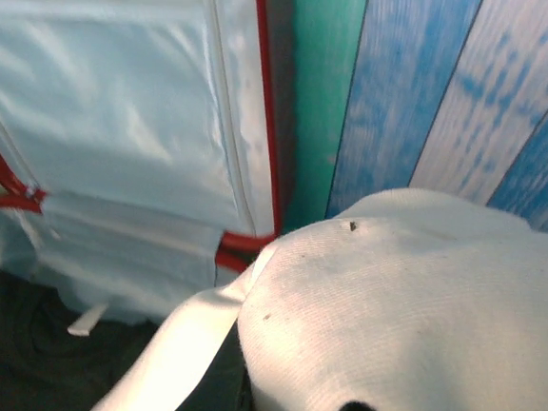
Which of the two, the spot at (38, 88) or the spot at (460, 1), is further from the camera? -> the spot at (38, 88)
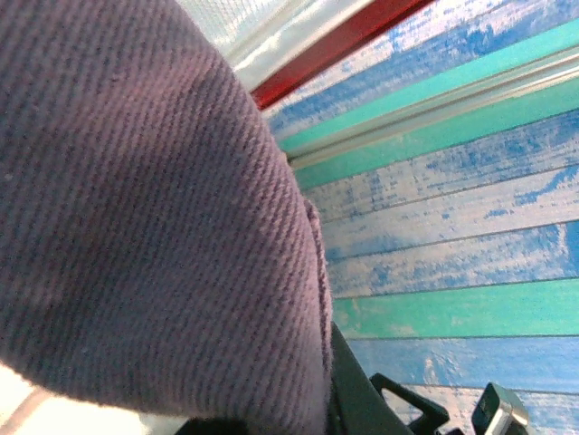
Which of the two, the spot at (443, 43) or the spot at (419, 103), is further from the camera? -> the spot at (419, 103)
